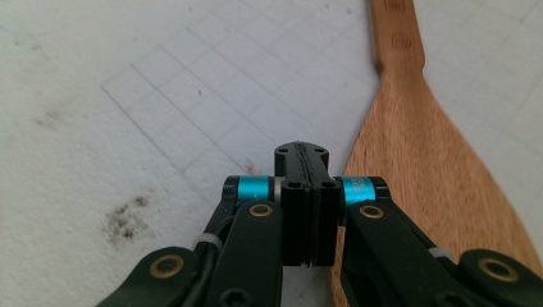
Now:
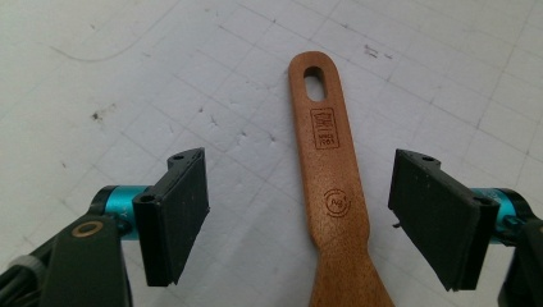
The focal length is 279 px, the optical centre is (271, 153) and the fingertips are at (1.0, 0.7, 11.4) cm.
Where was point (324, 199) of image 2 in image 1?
[390, 38]
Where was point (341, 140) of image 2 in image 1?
[405, 6]
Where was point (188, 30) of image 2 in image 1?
out of view
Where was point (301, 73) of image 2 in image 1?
out of view
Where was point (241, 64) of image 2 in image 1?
out of view
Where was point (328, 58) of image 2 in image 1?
out of view
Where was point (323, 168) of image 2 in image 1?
[390, 20]
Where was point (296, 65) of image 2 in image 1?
out of view
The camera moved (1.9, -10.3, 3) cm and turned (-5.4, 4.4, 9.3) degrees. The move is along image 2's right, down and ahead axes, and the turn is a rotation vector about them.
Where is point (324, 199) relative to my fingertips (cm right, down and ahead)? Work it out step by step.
Match in image 1: (390, 38)
Lens distortion: small
Corrected for the turn = (390, 38) rotated by (5.4, -4.4, -9.3) degrees = (348, -7)
Parallax in y = -7 − 199 = -206 px
Pixels from centre = -7 − 153 = -160 px
Depth = (focal length × move down − pixels from centre × move ahead) / parallax = (279 × (-10.3) − (-160) × 3) / (-206) = (-2873.7 − (-480)) / (-206) = -2393.7 / (-206) = 11.6 cm
Right of the camera = (x − centre x) × depth / focal length = (324 − 271) × 11.6 / 279 = 2.2 cm
Down from the camera = (y − centre y) × depth / focal length = (199 − 153) × 11.6 / 279 = 1.9 cm
From the fingertips = (right, down, depth) − fingertips = (2.2, 1.9, 11.6) − (1.0, 0.7, 11.4) = (1.2, 1.2, 0.2) cm
Between the fingers? maybe
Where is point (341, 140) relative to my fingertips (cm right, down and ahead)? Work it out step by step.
Match in image 1: (405, 6)
Lens distortion: small
Corrected for the turn = (405, 6) rotated by (5.4, -4.4, -9.3) degrees = (359, -43)
Parallax in y = -43 − 140 = -183 px
Pixels from centre = -43 − 153 = -196 px
Depth = (focal length × move down − pixels from centre × move ahead) / parallax = (279 × (-10.3) − (-196) × 3) / (-183) = (-2873.7 − (-588)) / (-183) = -2285.7 / (-183) = 12.5 cm
Right of the camera = (x − centre x) × depth / focal length = (341 − 271) × 12.5 / 279 = 3.1 cm
Down from the camera = (y − centre y) × depth / focal length = (140 − 153) × 12.5 / 279 = -0.6 cm
From the fingertips = (right, down, depth) − fingertips = (3.1, -0.6, 12.5) − (1.0, 0.7, 11.4) = (2.1, -1.3, 1.1) cm
Between the fingers? maybe
